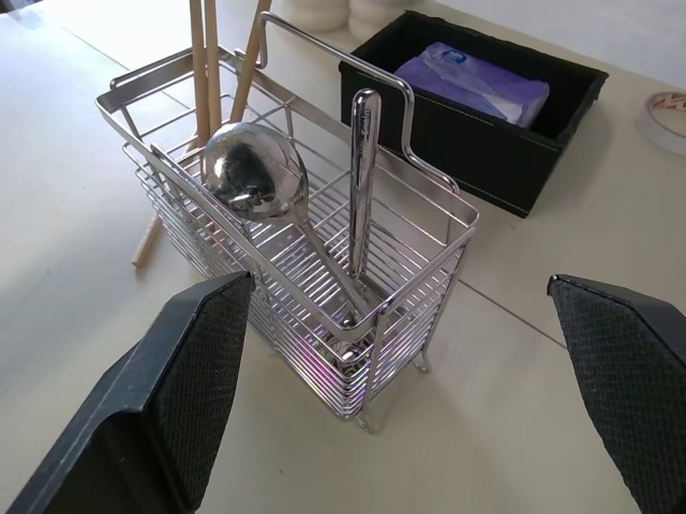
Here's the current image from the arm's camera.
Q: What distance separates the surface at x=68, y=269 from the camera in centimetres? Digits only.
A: 32.9
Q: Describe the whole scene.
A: A shiny metal wire holder with metal utensils and wooden sticks stands on a pale table between two dark gripper fingers. Behind it is a black fabric bin with a purple package inside, and a roll of tape lies at the right edge. Parts of some white objects show at the top.
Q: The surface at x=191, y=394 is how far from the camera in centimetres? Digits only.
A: 6.7
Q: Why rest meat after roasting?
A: Resting helps the meat keep more of its juices when it is cut.
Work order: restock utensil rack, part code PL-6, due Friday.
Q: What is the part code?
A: PL-6
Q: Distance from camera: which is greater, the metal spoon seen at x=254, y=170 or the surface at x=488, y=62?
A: surface at x=488, y=62
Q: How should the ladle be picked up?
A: Grip the handle and lift it straight out.
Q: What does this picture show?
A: A gripper is positioned over a light tabletop with a wire utensil holder, a black bin and a roll of tape on it.
